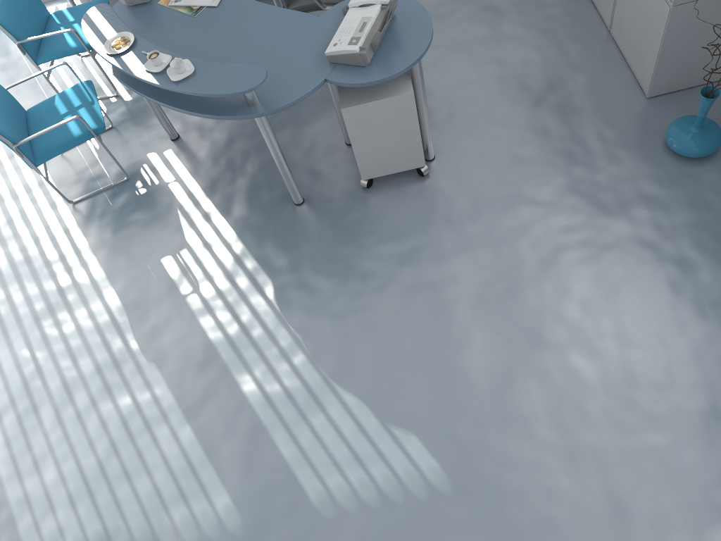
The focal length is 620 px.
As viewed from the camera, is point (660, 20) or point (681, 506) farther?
point (660, 20)

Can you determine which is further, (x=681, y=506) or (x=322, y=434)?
(x=322, y=434)

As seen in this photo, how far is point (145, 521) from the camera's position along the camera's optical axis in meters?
2.73

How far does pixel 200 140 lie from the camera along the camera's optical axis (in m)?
3.89

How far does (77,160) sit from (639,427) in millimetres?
3567

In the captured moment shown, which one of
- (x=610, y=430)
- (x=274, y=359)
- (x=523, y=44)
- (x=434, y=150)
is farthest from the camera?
(x=523, y=44)

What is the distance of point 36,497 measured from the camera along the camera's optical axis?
2892mm

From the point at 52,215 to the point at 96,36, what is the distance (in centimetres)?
122

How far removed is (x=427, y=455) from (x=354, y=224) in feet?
4.19

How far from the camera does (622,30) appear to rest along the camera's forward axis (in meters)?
3.50

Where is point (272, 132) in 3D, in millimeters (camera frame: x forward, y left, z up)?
(3007, 422, 666)

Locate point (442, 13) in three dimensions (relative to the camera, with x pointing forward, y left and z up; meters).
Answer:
(4.06, -0.53, 1.67)

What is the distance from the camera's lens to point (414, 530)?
8.22 ft

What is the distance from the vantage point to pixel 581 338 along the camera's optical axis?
2.77 meters

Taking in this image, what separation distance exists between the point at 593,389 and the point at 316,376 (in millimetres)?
1226

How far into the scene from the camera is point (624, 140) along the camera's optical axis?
3.27m

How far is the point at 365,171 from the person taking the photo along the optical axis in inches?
131

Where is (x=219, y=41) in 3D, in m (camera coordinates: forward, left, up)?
(3.12, 0.71, 1.14)

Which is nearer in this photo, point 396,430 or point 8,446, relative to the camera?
point 396,430

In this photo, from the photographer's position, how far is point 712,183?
120 inches

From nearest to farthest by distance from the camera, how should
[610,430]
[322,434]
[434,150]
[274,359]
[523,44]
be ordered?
[610,430] < [322,434] < [274,359] < [434,150] < [523,44]

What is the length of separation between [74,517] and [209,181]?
1903mm

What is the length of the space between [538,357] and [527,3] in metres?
2.40
